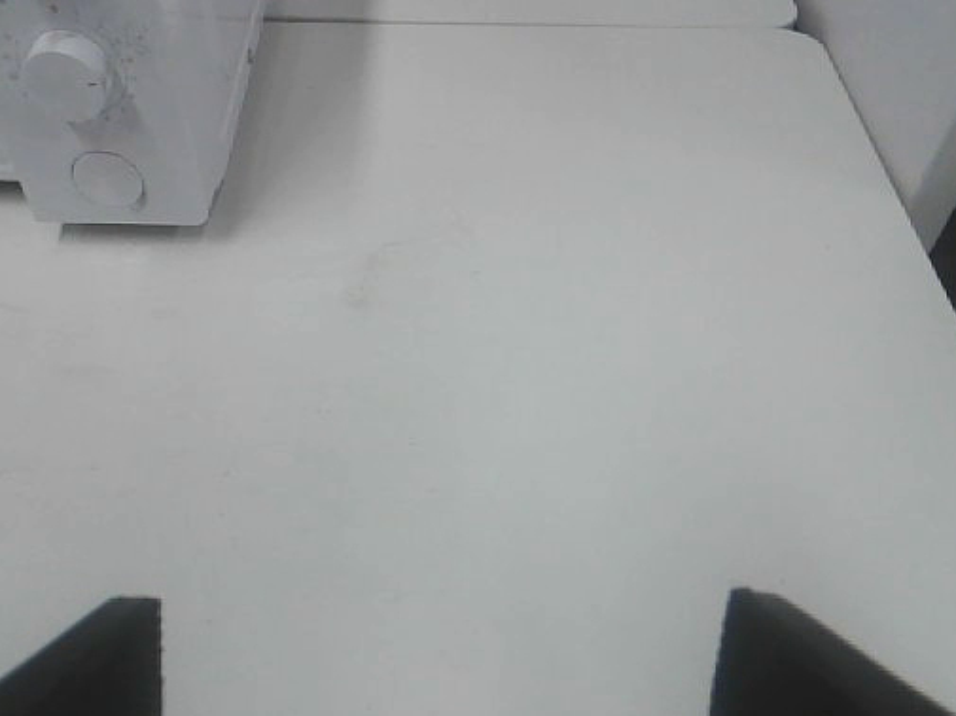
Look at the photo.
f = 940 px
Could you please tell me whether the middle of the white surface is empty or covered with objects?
The middle of the white surface is empty, apart from some faint marks.
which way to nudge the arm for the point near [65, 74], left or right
left
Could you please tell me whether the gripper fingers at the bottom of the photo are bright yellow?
No, they're dark.
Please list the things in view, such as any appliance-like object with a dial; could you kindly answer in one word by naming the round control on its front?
Knob
